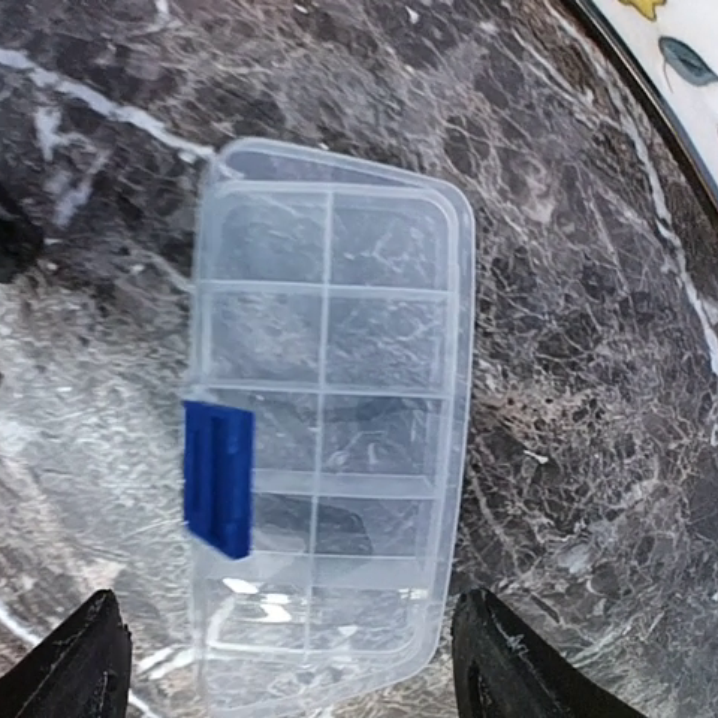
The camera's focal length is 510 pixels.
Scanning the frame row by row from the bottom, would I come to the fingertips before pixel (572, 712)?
no
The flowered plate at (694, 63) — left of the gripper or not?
no
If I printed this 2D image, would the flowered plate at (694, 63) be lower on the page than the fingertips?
no
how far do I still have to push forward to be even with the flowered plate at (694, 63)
~0.092 meters
